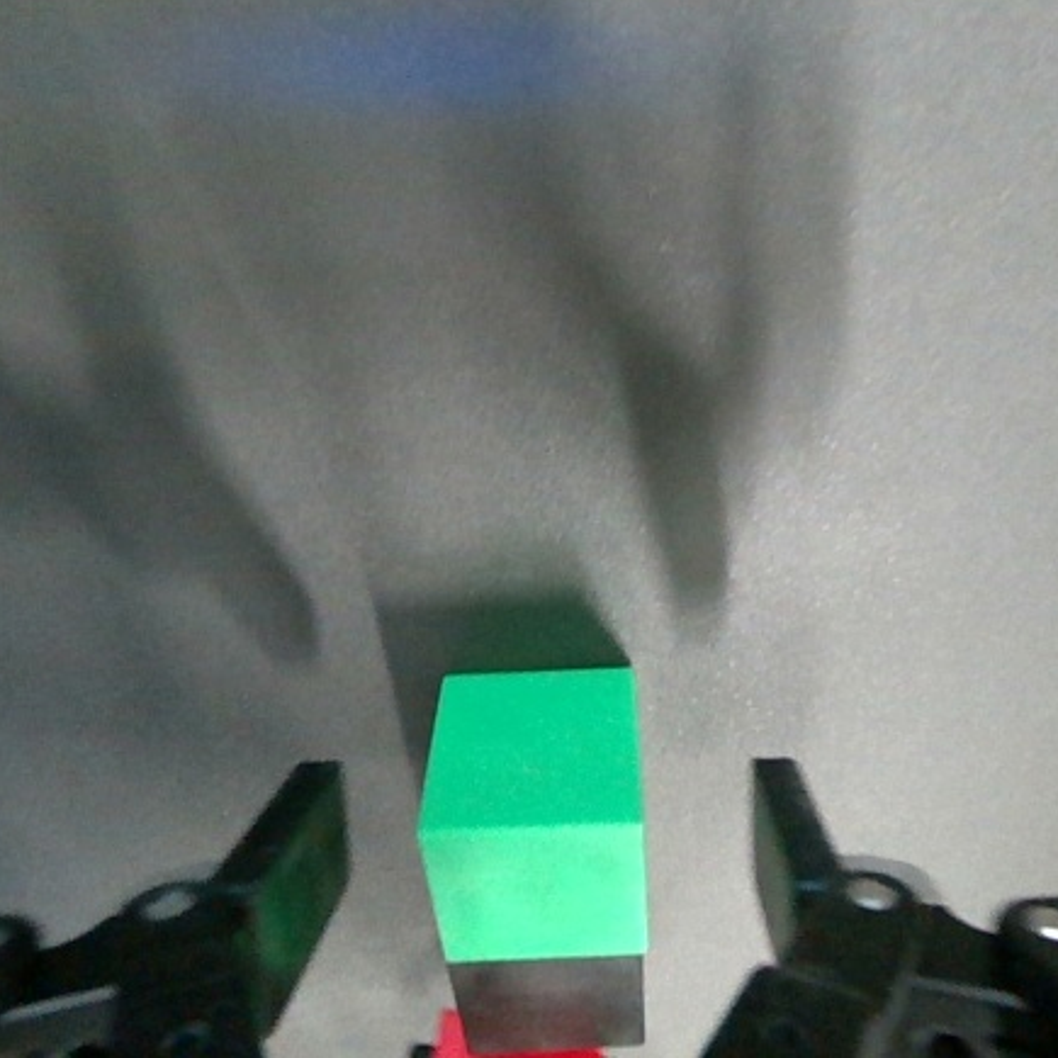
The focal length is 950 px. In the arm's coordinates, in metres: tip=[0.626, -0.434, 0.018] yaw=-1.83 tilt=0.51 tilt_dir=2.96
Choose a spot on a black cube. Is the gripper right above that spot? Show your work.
Black cube: at (543, 1000)
Spot straight below the gripper: (549, 841)
Offset right in the image ≈ -0.002 m
Offset up in the image ≈ -0.026 m
Image right, in the arm's axes = (cos(yaw), sin(yaw)) = (cos(-1.83), sin(-1.83)) = (-0.256, -0.967)
Image up, in the arm's axes = (-sin(yaw), cos(yaw)) = (0.967, -0.256)
Move = offset right × image right + offset up × image up = -0.002 × (-0.256, -0.967) + (-0.026) × (0.967, -0.256) = (-0.025, 0.009) m
Target = tip + move = (0.626, -0.434) + (-0.025, 0.009) = (0.601, -0.425) m
Distance to move = √((-0.025)² + 0.009²) = 0.027 m
Lined up (within 0.02 m)? 0.027 ≥ 0.02, so no
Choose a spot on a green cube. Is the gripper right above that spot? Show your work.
Green cube: at (529, 806)
Spot straight below the gripper: (549, 841)
Offset right in the image ≈ -0.002 m
Offset up in the image ≈ 0.025 m
Image right, in the arm's axes = (cos(yaw), sin(yaw)) = (cos(-1.83), sin(-1.83)) = (-0.256, -0.967)
Image up, in the arm's axes = (-sin(yaw), cos(yaw)) = (0.967, -0.256)
Move = offset right × image right + offset up × image up = -0.002 × (-0.256, -0.967) + 0.025 × (0.967, -0.256) = (0.025, -0.004) m
Target = tip + move = (0.626, -0.434) + (0.025, -0.004) = (0.651, -0.438) m
Distance to move = √(0.025² + (-0.004)²) = 0.025 m
Lined up (within 0.02 m)? 0.025 ≥ 0.02, so no
